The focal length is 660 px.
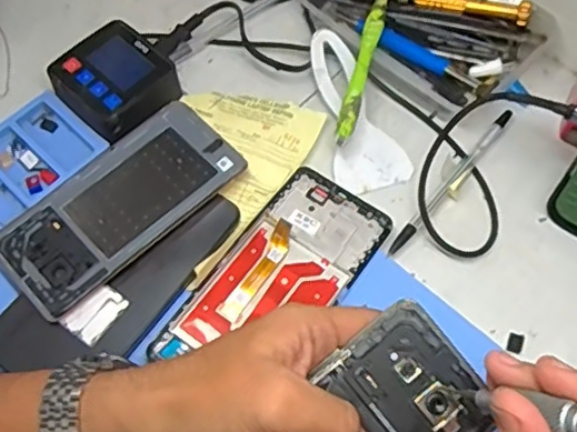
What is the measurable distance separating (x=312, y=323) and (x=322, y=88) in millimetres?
224

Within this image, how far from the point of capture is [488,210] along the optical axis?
442 millimetres

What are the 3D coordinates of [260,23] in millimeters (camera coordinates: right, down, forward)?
(-22, -150, 518)

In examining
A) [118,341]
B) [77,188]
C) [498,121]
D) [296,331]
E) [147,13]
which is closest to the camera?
[296,331]

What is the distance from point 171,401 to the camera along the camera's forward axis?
0.919 feet

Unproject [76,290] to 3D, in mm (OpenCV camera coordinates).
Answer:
(-129, 45, 391)

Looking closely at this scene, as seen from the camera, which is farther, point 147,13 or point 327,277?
point 147,13

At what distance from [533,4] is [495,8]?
2.6cm

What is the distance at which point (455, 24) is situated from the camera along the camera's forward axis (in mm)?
485

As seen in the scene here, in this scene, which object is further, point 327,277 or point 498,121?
point 498,121

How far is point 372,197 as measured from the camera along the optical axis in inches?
17.59

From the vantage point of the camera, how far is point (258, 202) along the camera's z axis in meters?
0.44

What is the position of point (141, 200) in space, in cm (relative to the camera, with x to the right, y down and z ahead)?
(-9.5, -1.0, 41.8)

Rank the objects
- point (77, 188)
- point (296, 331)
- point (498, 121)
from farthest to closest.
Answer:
point (498, 121) > point (77, 188) > point (296, 331)

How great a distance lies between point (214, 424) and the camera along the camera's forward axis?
0.27 m

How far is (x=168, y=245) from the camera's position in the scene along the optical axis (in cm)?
40.8

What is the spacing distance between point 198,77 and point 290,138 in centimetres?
9.3

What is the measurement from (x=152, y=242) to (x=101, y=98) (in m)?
0.11

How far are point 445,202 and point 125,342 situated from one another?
22.5 centimetres

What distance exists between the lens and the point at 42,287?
39.2 centimetres

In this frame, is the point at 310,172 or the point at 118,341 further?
the point at 310,172

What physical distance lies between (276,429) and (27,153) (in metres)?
0.29

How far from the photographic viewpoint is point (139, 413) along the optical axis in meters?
0.28
